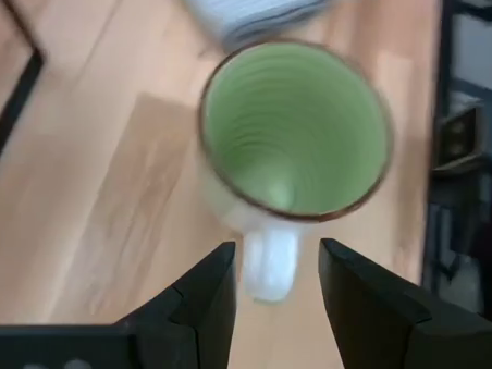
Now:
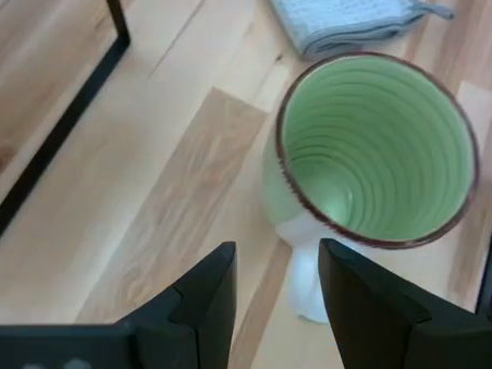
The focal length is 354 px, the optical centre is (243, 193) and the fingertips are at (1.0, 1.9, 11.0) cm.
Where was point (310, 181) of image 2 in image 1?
[249, 169]
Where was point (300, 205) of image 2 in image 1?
[233, 195]
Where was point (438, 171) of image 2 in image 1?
[359, 139]
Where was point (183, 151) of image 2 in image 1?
[120, 162]
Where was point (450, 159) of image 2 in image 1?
[365, 128]
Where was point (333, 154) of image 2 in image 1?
[265, 140]
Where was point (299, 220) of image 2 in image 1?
[237, 210]
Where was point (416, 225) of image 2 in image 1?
[348, 194]
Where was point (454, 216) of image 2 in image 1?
[377, 179]
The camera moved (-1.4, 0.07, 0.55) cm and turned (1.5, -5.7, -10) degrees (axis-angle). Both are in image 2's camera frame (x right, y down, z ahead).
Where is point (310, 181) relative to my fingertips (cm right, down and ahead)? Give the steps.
Match in image 1: (249, 169)
Lens distortion: small
Without the rotation = (249, 169) rotated by (-1.5, 5.7, 10) degrees = (288, 183)
Shift in x = 288 - 310 = -22 px
Pixels from centre = 288 - 243 = 45 px
Depth = (focal length · move right - pixels from centre · move ahead) / shift = (354 · (-1.4) - 45 · 0.55) / (-22) = (-495.6 - 24.75) / (-22) = -520.35 / (-22) = 23.7 cm
Right of the camera = (x - centre x) · depth / focal length = (310 - 243) · 23.7 / 354 = 4.5 cm
Down from the camera = (y - centre y) · depth / focal length = (181 - 193) · 23.7 / 354 = -0.8 cm
From the fingertips = (right, down, depth) - fingertips = (4.5, -0.8, 23.7) - (1.0, 1.9, 11.0) = (3.5, -2.7, 12.7) cm
Would the fingertips close on that exact spot? no
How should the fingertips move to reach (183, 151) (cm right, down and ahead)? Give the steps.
Match in image 1: (120, 162)
Lens distortion: small
Without the rotation = (120, 162) rotated by (-1.5, 5.7, 10) degrees = (165, 155)
Shift in x = 165 - 183 = -18 px
Pixels from centre = 165 - 243 = -78 px
Depth = (focal length · move right - pixels from centre · move ahead) / shift = (354 · (-1.4) - (-78) · 0.55) / (-18) = (-495.6 - (-42.9)) / (-18) = -452.7 / (-18) = 25.1 cm
Right of the camera = (x - centre x) · depth / focal length = (183 - 243) · 25.1 / 354 = -4.3 cm
Down from the camera = (y - centre y) · depth / focal length = (151 - 193) · 25.1 / 354 = -3.0 cm
From the fingertips = (right, down, depth) - fingertips = (-4.3, -3.0, 25.1) - (1.0, 1.9, 11.0) = (-5.3, -4.9, 14.1) cm
Would the fingertips close on that exact spot? no
